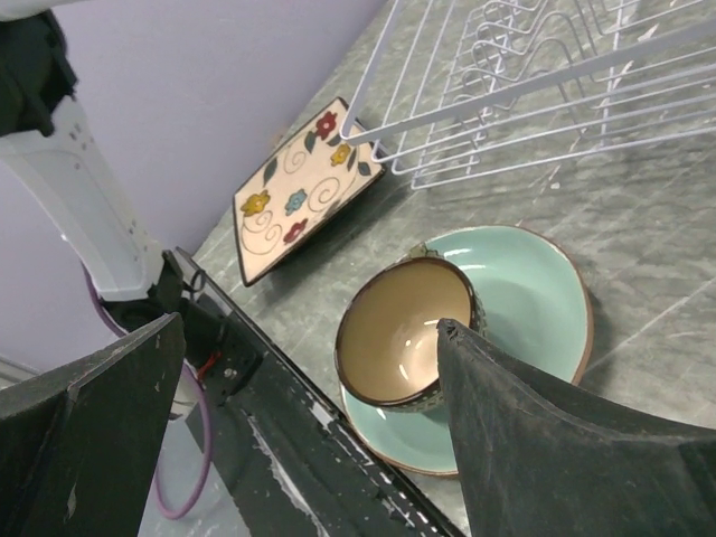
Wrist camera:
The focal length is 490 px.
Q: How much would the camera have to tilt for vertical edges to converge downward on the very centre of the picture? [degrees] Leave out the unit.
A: 52
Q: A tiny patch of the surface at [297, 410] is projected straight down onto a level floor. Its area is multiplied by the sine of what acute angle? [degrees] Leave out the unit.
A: 90
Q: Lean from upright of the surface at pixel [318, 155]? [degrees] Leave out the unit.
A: 87
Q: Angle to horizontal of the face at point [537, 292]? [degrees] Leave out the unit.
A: 27
